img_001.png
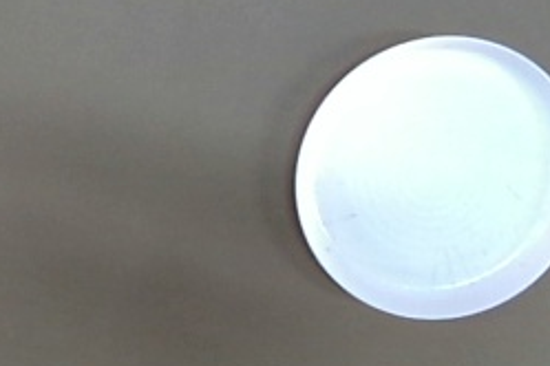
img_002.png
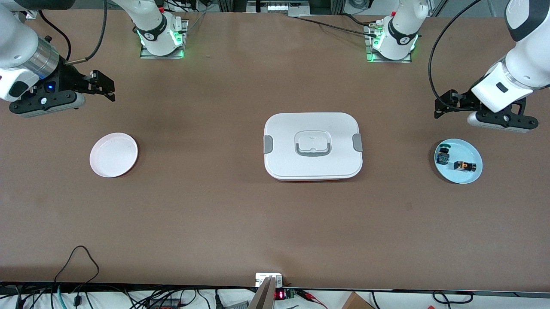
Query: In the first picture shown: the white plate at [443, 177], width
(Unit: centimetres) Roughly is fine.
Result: 19
